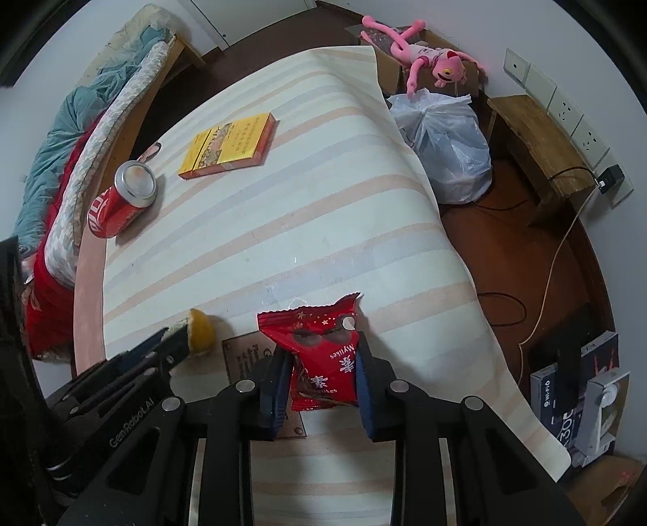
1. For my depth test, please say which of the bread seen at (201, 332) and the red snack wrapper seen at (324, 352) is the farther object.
The bread.
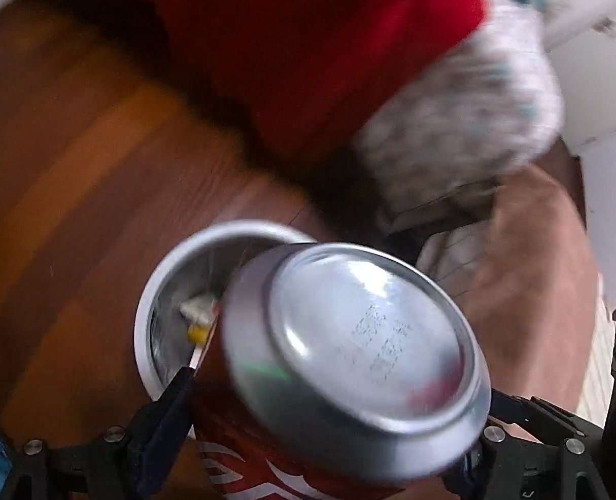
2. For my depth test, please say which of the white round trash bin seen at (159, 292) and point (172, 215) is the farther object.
Point (172, 215).
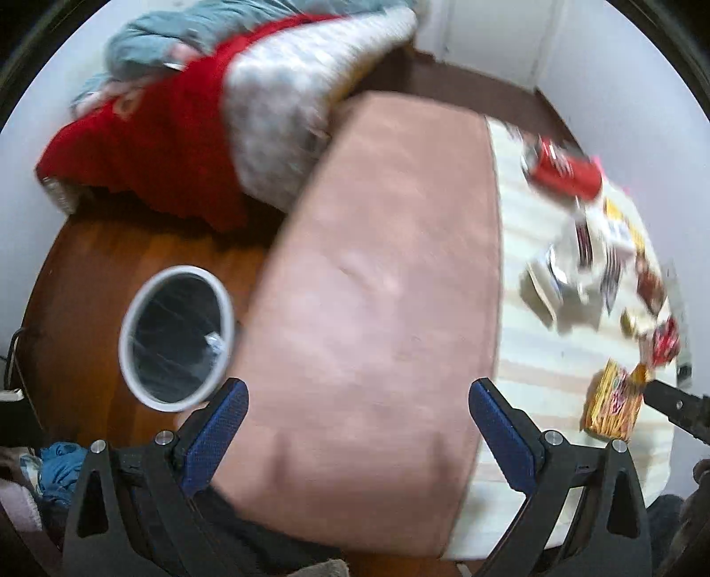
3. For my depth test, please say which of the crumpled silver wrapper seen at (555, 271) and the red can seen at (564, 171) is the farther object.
The red can.
